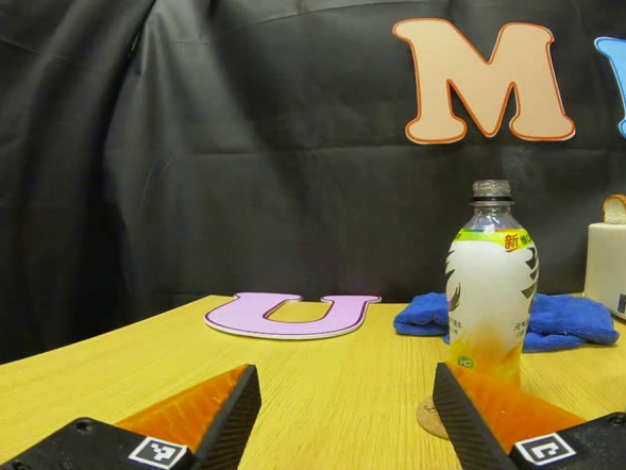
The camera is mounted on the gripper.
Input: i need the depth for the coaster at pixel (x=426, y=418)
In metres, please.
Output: 0.227
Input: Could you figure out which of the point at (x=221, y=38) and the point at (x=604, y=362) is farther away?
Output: point at (x=221, y=38)
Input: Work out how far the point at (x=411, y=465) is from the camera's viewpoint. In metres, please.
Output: 0.174
